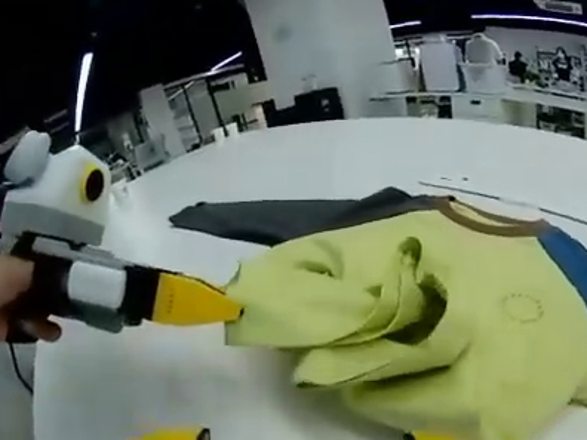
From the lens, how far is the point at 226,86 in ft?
18.53

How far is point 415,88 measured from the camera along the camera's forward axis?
2352 millimetres

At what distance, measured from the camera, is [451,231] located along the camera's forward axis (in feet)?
0.93

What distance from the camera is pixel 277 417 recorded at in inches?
6.22

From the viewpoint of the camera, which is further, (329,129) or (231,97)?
(231,97)

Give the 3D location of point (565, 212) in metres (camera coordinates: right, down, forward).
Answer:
(0.328, -0.032, 0.276)

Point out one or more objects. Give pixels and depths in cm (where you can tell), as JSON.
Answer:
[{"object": "dark grey sleeve", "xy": [286, 215], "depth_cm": 42.1}, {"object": "brown collar", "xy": [495, 221], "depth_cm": 28.5}, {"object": "sweatshirt", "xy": [464, 322]}]

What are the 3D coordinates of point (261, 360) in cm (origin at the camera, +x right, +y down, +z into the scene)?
(-2.3, 9.9, 20.4)

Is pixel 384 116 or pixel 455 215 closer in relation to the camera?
pixel 455 215

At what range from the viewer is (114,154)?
16.675ft

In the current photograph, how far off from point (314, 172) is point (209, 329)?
15.90 inches

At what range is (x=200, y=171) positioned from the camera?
96.6cm

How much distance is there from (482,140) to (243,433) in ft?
2.37

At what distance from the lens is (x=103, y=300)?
132mm

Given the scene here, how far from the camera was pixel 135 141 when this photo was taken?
17.394 feet

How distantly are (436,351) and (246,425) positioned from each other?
12.0 cm

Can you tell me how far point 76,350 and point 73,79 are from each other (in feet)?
18.07

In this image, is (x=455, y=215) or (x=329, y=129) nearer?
(x=455, y=215)
